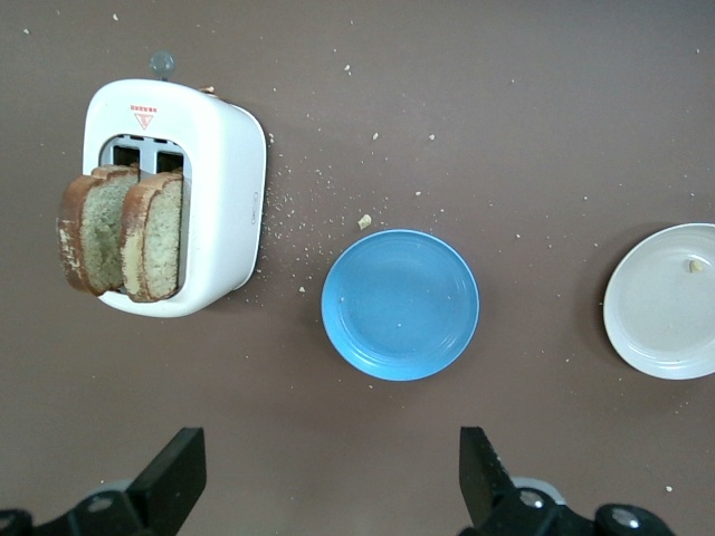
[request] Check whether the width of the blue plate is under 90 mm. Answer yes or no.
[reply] No.
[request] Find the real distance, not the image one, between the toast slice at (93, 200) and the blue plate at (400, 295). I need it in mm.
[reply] 354
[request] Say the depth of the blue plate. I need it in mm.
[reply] 562
